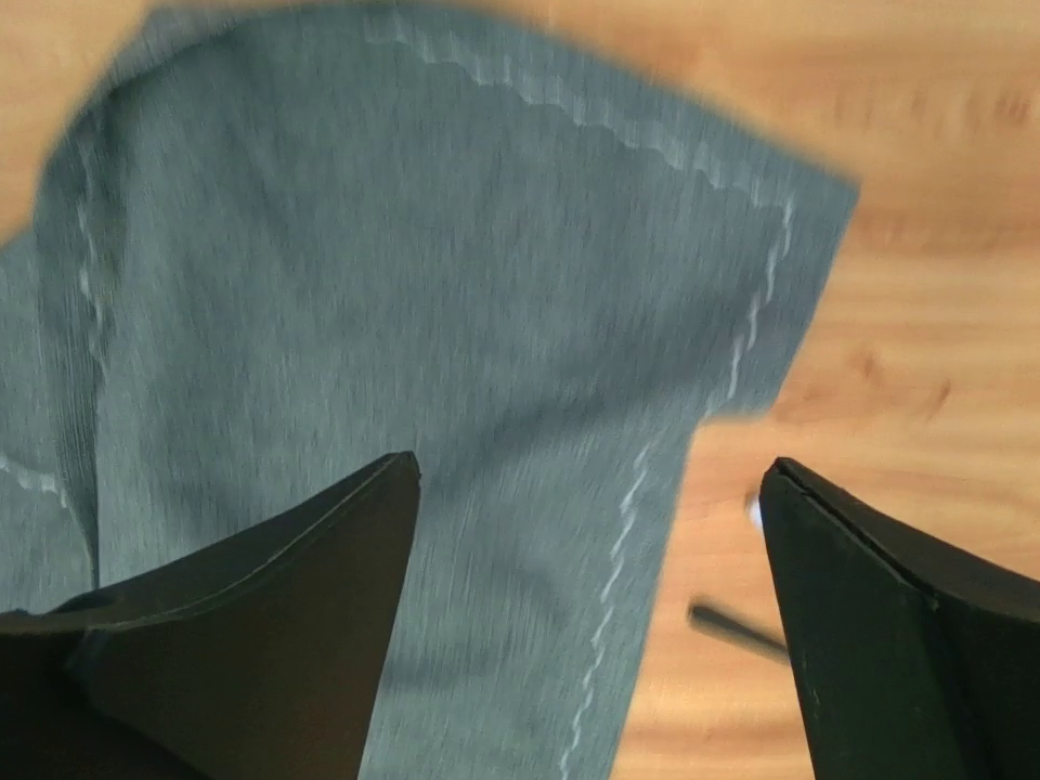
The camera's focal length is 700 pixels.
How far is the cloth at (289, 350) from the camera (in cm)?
28.4
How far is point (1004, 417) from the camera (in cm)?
32.5
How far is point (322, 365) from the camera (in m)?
0.29
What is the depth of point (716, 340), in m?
0.30
